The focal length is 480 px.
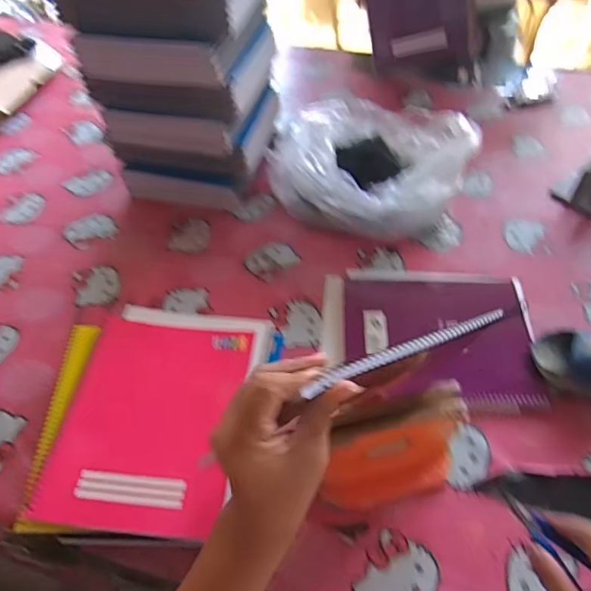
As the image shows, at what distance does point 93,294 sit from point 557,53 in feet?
5.949

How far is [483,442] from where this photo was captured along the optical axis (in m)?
0.561

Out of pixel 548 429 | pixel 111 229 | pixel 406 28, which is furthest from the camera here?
pixel 406 28

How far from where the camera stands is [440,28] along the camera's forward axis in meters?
1.006

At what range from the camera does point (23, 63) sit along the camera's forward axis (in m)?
1.091

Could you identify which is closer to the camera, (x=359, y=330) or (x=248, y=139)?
(x=359, y=330)

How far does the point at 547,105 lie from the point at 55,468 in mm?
1111

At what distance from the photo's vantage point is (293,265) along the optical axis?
0.750 m

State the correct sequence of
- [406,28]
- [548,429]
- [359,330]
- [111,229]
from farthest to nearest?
1. [406,28]
2. [111,229]
3. [359,330]
4. [548,429]

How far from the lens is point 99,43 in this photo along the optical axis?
0.669m

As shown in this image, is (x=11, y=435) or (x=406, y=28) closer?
(x=11, y=435)

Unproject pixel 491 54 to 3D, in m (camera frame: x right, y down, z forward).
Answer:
(0.516, -0.634, 1.266)

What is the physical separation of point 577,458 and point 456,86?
84.5 cm

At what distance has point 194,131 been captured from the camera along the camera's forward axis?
737 mm

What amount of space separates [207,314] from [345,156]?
352mm

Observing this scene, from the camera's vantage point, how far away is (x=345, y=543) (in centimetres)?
49.2

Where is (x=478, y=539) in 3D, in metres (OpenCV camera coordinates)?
(0.191, 0.254, 0.494)

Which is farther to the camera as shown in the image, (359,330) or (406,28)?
(406,28)

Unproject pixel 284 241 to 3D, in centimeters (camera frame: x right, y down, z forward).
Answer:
(-1.8, -8.8, 78.4)

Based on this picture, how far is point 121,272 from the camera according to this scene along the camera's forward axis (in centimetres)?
75.9

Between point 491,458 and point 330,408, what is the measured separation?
1.127 feet

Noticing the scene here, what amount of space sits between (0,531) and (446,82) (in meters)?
1.143

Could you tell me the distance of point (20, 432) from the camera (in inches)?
23.04
